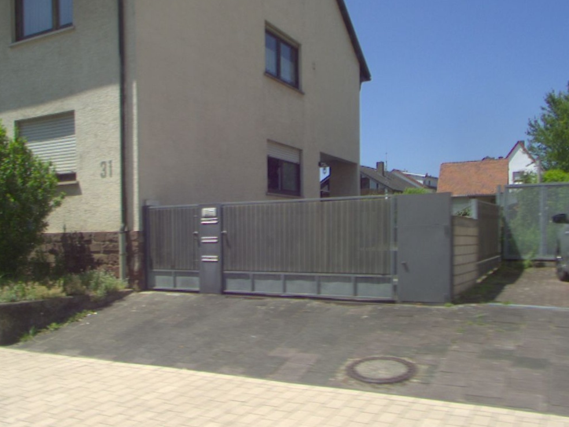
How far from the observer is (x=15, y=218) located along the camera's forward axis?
8740mm

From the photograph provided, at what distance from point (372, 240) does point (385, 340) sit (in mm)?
1937

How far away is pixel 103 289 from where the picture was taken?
29.9ft

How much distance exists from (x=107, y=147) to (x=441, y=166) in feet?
173

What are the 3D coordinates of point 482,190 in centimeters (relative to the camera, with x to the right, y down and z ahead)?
(1829, -200, 5581)

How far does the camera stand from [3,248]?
8.90 m

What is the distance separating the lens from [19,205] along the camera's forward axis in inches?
346

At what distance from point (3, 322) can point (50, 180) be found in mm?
2709

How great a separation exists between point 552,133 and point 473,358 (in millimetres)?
24978

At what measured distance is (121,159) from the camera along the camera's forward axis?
33.2 ft

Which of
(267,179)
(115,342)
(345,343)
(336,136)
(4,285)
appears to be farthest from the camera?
(336,136)

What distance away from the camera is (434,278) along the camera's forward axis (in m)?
7.77

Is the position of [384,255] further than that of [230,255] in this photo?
No

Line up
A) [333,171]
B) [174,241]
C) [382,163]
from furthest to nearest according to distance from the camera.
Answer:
[382,163] > [333,171] > [174,241]

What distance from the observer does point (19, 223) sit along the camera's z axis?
908 cm

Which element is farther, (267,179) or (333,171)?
(333,171)

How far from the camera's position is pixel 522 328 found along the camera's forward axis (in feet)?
22.1

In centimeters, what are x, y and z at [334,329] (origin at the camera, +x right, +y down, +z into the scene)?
(61, 139, 711)

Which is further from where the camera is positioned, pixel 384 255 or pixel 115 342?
pixel 384 255

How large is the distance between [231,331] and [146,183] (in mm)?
3966

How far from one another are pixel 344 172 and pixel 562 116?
12797 millimetres

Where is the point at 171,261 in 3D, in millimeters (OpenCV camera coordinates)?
(-1975, 800, 9702)

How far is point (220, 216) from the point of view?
30.3 ft
